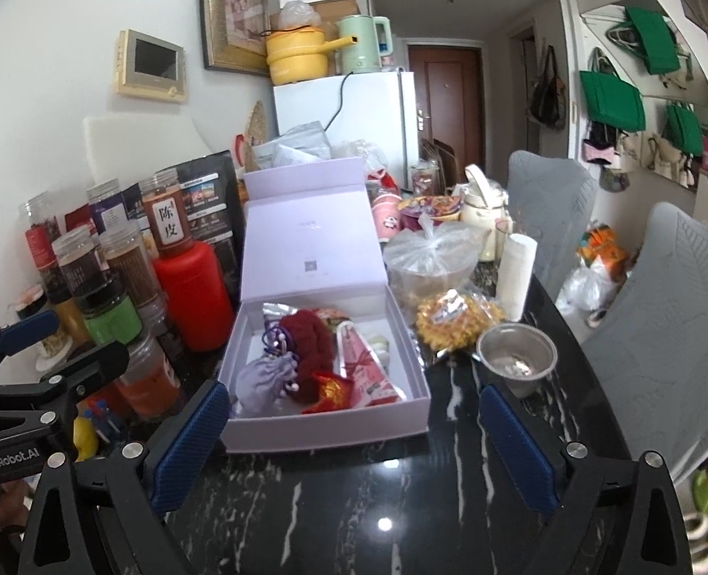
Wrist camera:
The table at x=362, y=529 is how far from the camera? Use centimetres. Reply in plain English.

The camera is 21.6 cm from the table at x=362, y=529.

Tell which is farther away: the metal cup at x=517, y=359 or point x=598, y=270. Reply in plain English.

Point x=598, y=270, by depth.

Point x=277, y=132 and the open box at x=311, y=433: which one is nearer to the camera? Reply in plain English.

The closer one is the open box at x=311, y=433.

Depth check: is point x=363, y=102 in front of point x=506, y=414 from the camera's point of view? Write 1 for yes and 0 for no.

0

